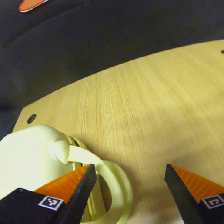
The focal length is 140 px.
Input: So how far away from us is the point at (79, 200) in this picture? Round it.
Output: Maybe 9 centimeters.
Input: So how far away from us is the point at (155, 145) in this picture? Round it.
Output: Maybe 24 centimeters.
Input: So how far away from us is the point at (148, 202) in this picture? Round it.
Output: Maybe 17 centimeters.
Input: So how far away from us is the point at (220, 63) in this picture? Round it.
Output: Maybe 30 centimeters.
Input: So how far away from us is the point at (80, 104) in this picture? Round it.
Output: Maybe 41 centimeters.
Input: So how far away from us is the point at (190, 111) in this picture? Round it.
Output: Maybe 25 centimeters.
